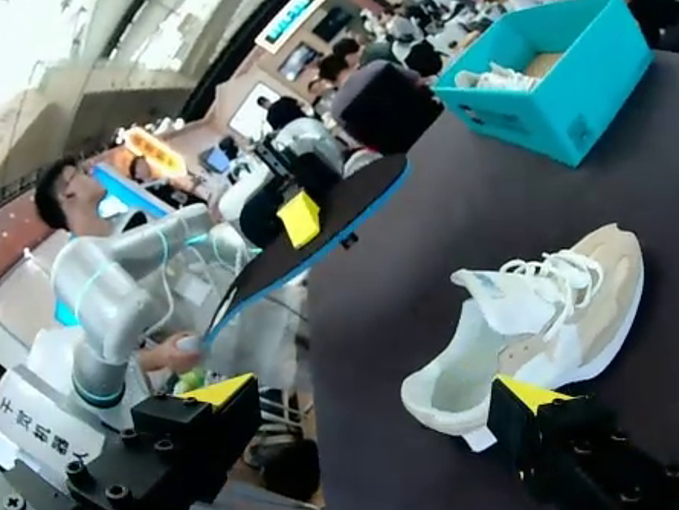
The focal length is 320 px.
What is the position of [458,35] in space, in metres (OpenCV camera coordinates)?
(1.567, -3.114, 3.524)

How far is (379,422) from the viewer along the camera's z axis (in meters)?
0.442

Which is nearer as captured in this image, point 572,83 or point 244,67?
point 572,83

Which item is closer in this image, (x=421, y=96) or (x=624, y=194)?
(x=624, y=194)

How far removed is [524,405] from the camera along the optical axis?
0.075 meters

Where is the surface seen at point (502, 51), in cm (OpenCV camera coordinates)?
(37.0, -49.2, 57.8)

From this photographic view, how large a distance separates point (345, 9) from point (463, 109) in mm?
6793

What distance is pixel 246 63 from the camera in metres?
5.846

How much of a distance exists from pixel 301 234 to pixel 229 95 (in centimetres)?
729.9

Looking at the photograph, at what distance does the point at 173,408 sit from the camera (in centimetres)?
7.2

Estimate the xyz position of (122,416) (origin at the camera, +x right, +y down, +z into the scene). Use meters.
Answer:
(-0.470, 0.328, 0.501)

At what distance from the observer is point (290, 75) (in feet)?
19.904

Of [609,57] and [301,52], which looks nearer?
[609,57]

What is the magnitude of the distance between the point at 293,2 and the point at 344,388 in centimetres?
729.9

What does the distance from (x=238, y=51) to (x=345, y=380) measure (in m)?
7.303

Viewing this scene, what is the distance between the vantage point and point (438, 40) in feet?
12.170

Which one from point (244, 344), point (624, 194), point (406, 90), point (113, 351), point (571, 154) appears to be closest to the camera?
point (624, 194)

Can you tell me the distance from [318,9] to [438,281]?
23.312 ft

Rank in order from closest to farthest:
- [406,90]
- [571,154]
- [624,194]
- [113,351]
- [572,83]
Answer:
[624,194], [572,83], [571,154], [113,351], [406,90]

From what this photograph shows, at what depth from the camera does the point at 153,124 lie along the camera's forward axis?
5887 millimetres

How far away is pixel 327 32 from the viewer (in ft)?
18.395

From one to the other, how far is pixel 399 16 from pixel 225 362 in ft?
17.534

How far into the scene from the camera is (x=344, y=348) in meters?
0.641
